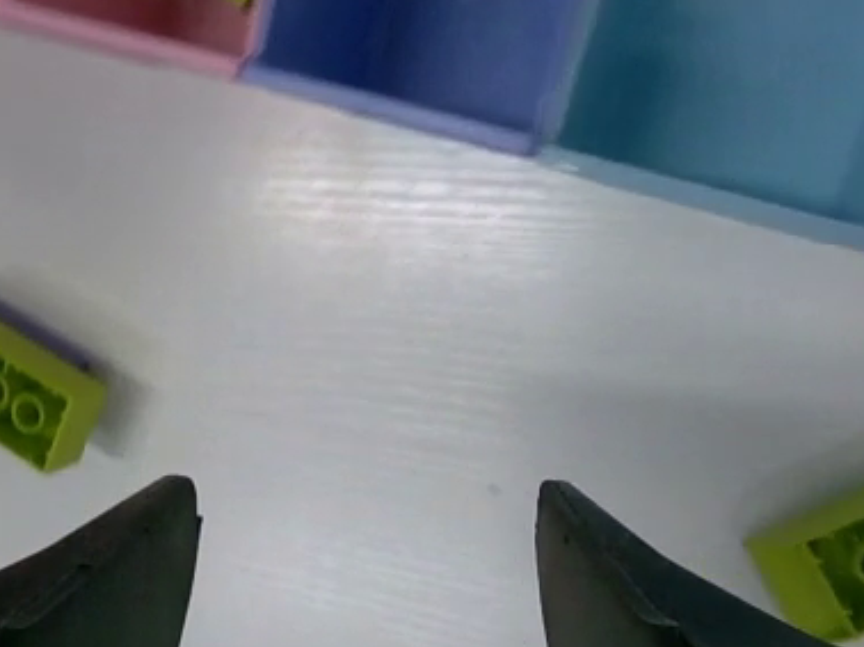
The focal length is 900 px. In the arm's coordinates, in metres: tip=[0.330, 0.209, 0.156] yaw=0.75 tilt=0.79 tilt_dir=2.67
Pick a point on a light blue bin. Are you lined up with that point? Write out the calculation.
Light blue bin: pixel (792, 24)
Going straight down, the gripper lands at: (529, 385)
Error right in the picture ≈ 0.070 m
Error up in the picture ≈ 0.102 m
Picture right, in the arm's axes = (cos(yaw), sin(yaw)) = (cos(0.75), sin(0.75)) = (0.732, 0.682)
Picture up, in the arm's axes = (-sin(yaw), cos(yaw)) = (-0.682, 0.732)
Move = error right · picture right + error up · picture up = 0.070 · (0.732, 0.682) + 0.102 · (-0.682, 0.732) = (-0.018, 0.122) m
New position = tip + move = (0.330, 0.209) + (-0.018, 0.122) = (0.312, 0.331) m
Length of the move = √((-0.018)² + 0.122²) = 0.123 m
Lined up (within 0.02 m)? 0.123 ≥ 0.02, so no
